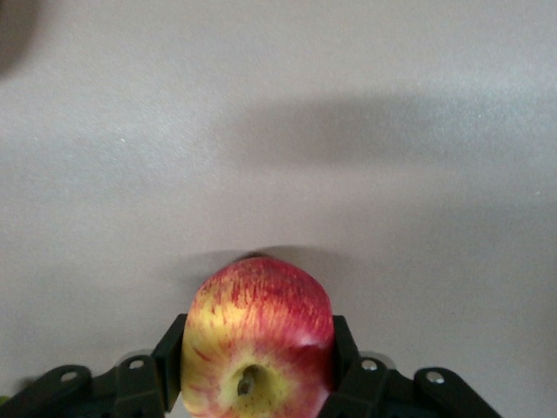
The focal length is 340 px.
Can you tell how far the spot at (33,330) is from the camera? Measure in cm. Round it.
It's roughly 19 cm from the lens.
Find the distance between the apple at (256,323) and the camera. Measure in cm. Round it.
The depth is 12 cm.
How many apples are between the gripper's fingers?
One.
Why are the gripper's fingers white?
They're black, not white.
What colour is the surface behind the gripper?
The surface is grey.
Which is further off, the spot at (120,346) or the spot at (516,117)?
The spot at (120,346) is further.
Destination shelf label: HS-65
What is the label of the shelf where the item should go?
The item should go to the shelf labelled HS-65.
